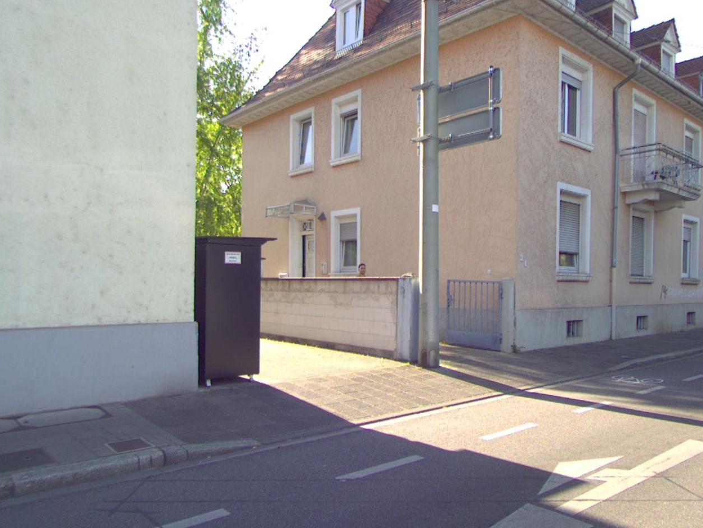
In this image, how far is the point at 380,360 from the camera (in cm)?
964

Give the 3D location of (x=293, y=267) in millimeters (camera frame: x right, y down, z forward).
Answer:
(-1948, 132, 18551)

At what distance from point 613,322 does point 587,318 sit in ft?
4.91

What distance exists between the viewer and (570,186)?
45.2 feet

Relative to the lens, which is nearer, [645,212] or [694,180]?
[645,212]

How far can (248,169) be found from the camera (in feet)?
68.0

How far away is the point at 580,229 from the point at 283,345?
8.28 m

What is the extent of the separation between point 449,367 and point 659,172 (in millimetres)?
11895

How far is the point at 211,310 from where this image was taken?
7.31 meters

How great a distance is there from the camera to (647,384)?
29.3ft

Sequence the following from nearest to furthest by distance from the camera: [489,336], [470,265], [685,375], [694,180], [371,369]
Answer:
1. [371,369]
2. [685,375]
3. [489,336]
4. [470,265]
5. [694,180]

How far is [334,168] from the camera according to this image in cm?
1697

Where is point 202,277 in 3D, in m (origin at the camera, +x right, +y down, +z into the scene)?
(-2.04, 0.17, 7.50)

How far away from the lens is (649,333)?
16461 mm

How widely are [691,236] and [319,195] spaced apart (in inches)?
527

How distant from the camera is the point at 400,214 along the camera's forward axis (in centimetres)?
1487

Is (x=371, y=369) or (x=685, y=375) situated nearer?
(x=371, y=369)

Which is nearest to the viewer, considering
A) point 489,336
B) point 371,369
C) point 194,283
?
point 194,283

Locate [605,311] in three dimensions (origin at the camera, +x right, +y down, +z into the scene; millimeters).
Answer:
(6749, 1201, 14944)

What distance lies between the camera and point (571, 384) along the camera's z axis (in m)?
8.74

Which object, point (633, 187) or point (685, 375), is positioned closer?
point (685, 375)

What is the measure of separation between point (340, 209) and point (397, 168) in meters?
2.47

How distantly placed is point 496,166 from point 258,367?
7.18m
